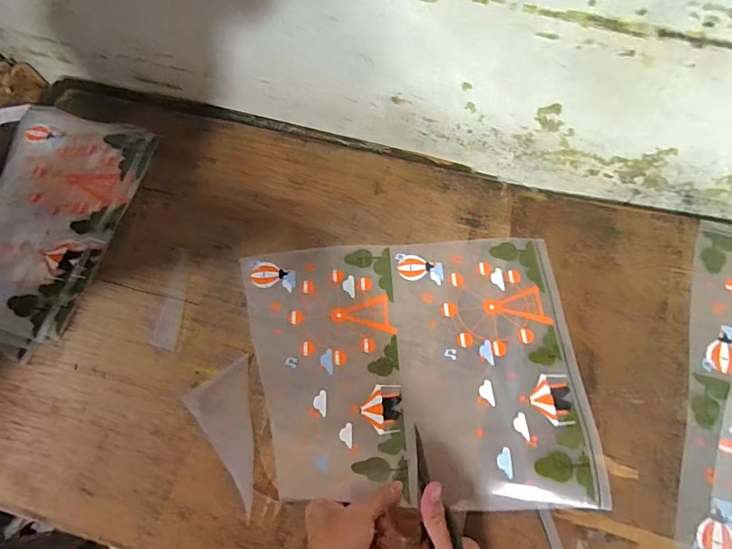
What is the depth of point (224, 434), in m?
0.549
